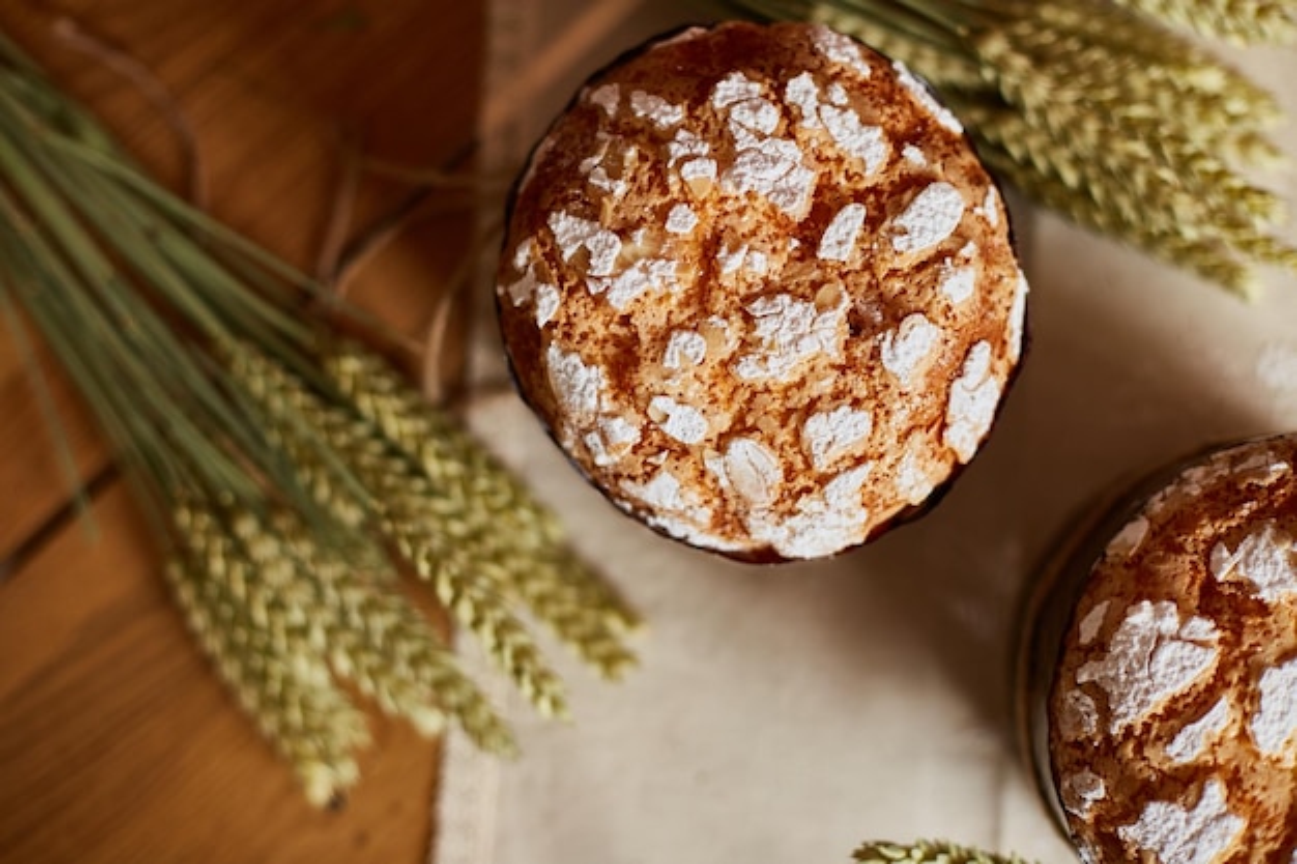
I'm curious how wide the cracked sugar crust located at column 759, row 289 is. In cm, please. Number only.
12.8
Compute the depth of the cracked sugar crust located at column 759, row 289 in camera coordinates. In cm, please. Number only.
48.9
